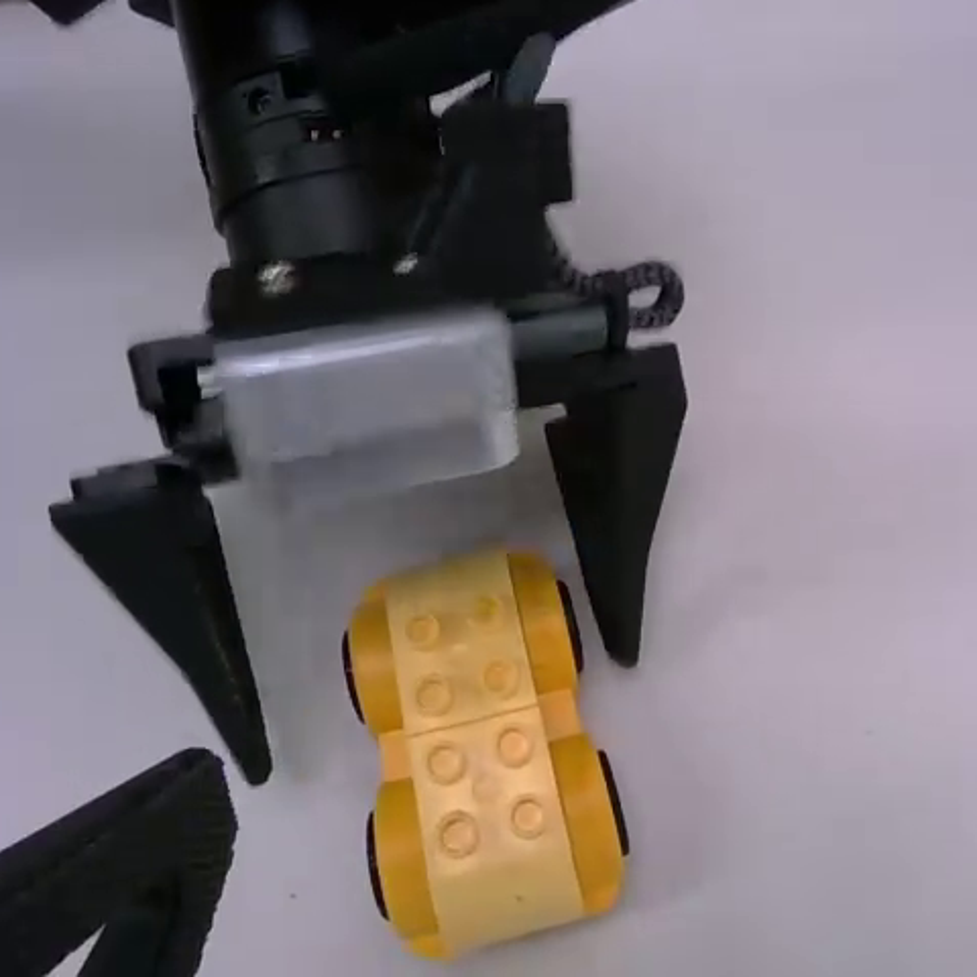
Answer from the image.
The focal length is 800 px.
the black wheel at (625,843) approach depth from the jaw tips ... 7.0 cm
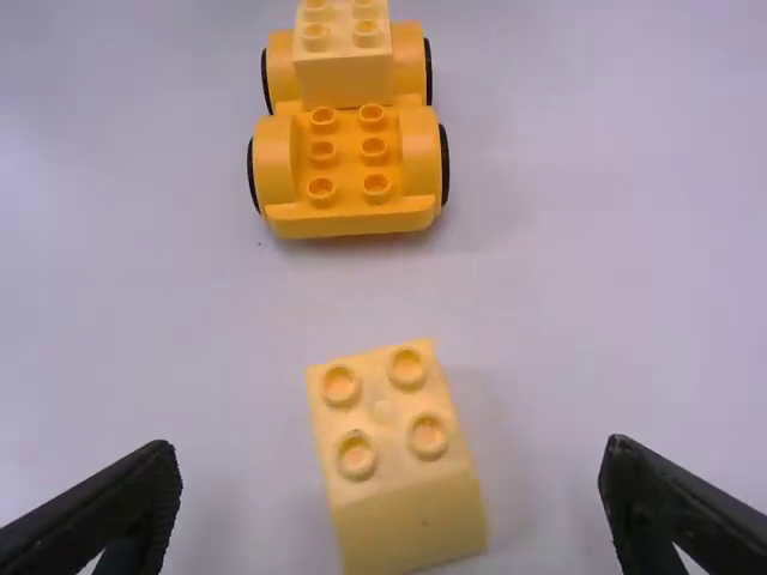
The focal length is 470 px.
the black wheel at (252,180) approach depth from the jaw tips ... 7.2 cm
